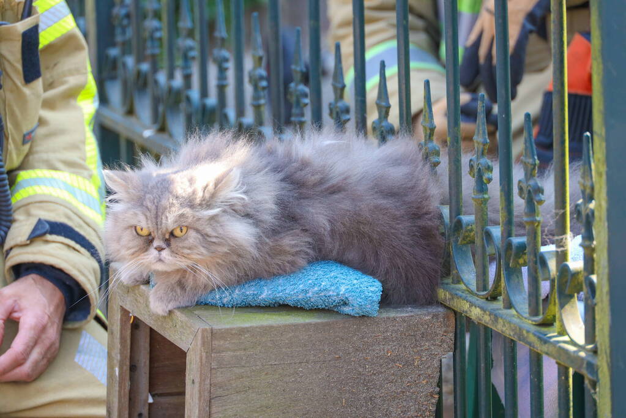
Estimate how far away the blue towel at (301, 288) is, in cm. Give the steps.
Endpoints: (200, 299), (378, 310)
Physical size ≈ 24.5 cm
Apparent size = √((378 − 200)² + (310 − 299)²) = 178 px
Focal length ≈ 1930 px
Distance from the camera = focal length × physical size / apparent size = 1930 × 24.5 / 178 = 265.6 cm
